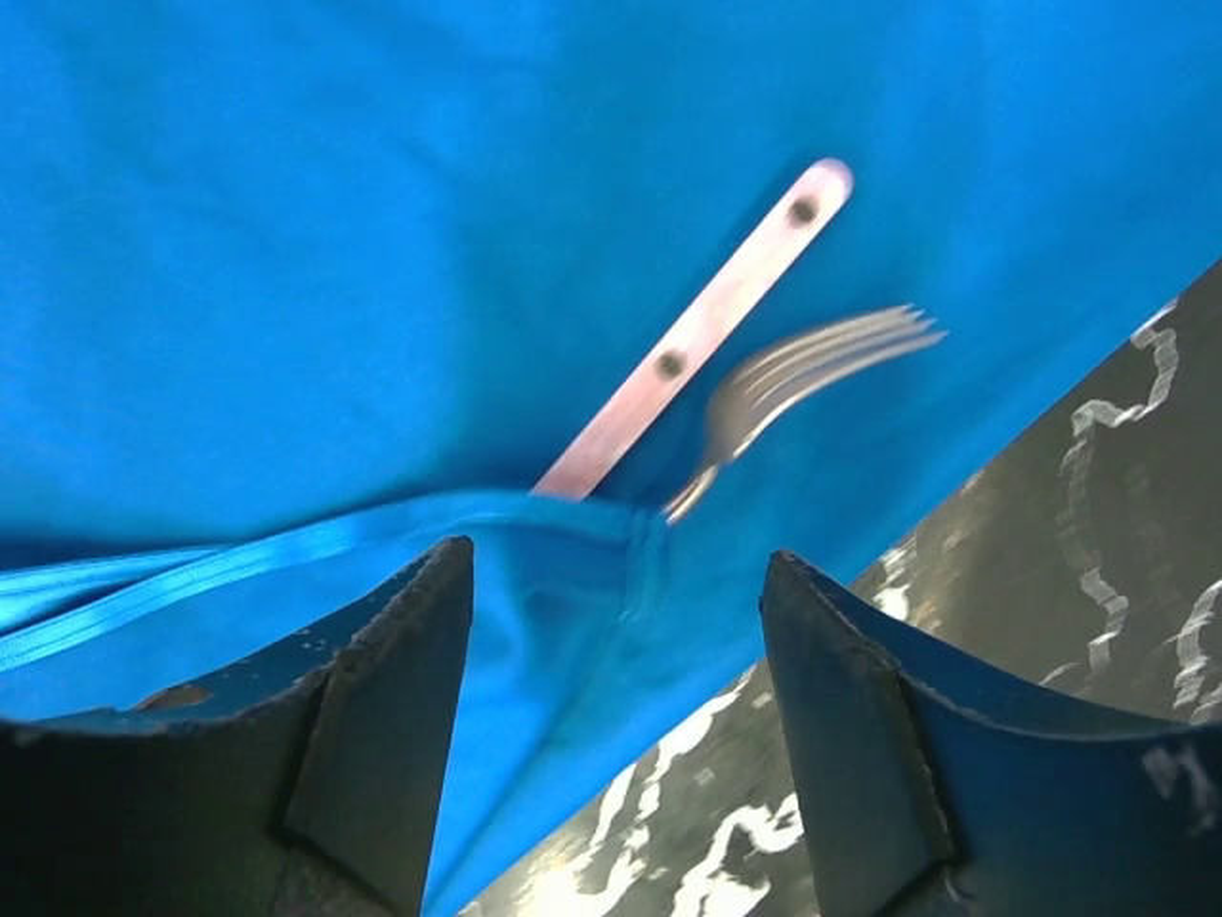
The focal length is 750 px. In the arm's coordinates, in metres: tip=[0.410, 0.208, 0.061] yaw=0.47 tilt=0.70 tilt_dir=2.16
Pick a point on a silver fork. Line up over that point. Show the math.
Silver fork: at (804, 363)
Where the gripper would land: (627, 515)
Gap right in the image: about 0.042 m
Gap up in the image: about 0.038 m
Image right, in the arm's axes = (cos(yaw), sin(yaw)) = (cos(0.47), sin(0.47)) = (0.892, 0.453)
Image up, in the arm's axes = (-sin(yaw), cos(yaw)) = (-0.453, 0.892)
Move = gap right * image right + gap up * image up = 0.042 * (0.892, 0.453) + 0.038 * (-0.453, 0.892) = (0.020, 0.053) m
Goal = tip + move = (0.410, 0.208) + (0.020, 0.053) = (0.430, 0.261) m
Distance to move = sqrt(0.020^2 + 0.053^2) = 0.057 m
Lined up to begin with (within 0.02 m)? 0.057 >= 0.02, so no
